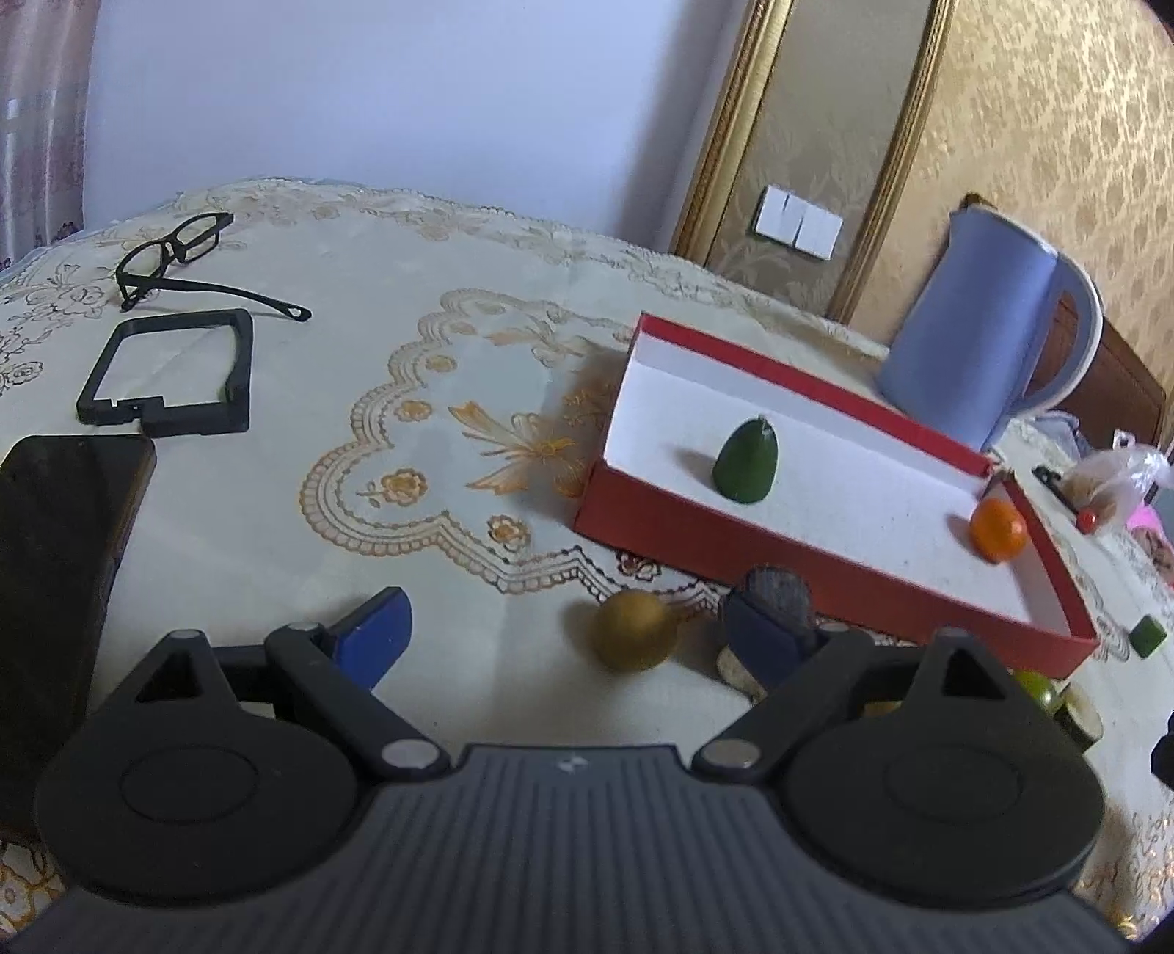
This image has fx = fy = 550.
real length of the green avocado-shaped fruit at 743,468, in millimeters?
Approx. 41 millimeters.
